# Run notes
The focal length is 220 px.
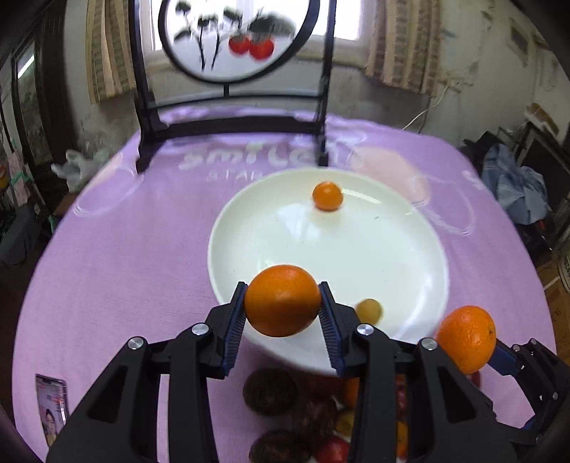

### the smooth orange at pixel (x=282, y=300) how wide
approx. 3.8 centimetres

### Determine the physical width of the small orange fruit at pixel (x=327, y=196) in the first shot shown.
approx. 4.0 centimetres

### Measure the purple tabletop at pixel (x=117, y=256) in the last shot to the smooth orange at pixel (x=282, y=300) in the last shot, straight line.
approx. 24.2 centimetres

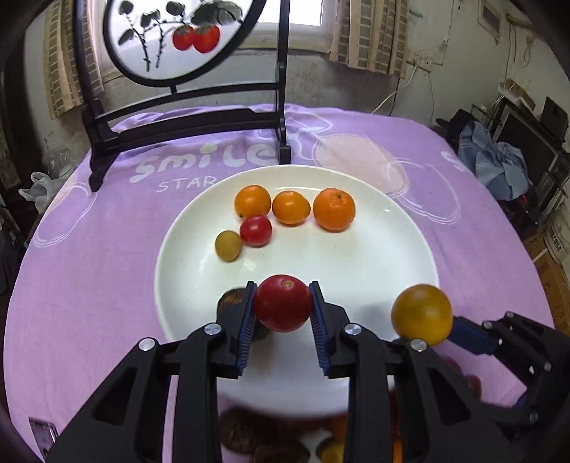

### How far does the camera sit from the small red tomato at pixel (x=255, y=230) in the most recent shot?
approx. 20.1 centimetres

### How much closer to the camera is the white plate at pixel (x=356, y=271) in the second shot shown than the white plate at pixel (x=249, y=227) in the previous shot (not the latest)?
4.7 centimetres

